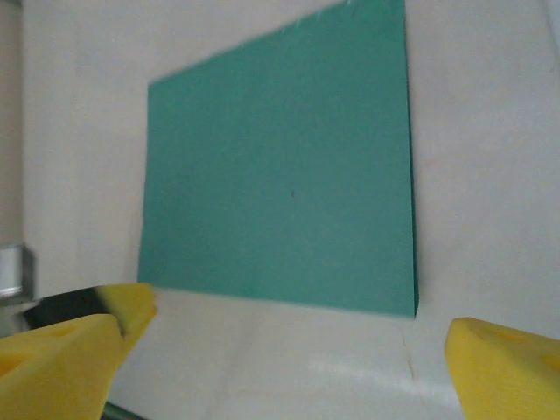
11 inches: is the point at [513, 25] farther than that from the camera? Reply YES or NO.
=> NO
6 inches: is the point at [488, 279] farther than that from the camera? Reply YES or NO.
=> YES
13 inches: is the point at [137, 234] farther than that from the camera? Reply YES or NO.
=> YES
